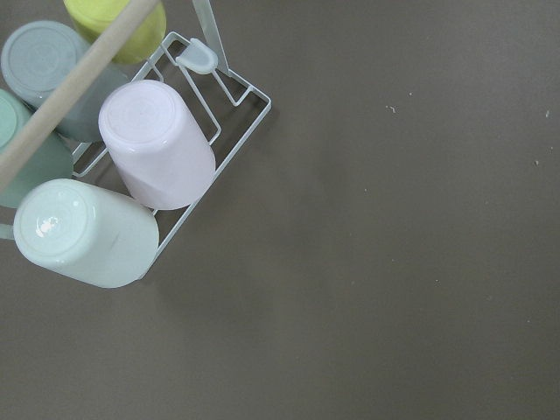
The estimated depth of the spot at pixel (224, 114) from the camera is 42.9cm.
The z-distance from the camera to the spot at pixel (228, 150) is 42.5cm.
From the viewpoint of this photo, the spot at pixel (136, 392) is 39.4cm away.
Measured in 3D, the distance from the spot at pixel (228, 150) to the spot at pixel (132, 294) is 17.5cm.
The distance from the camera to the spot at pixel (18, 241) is 25.2cm.
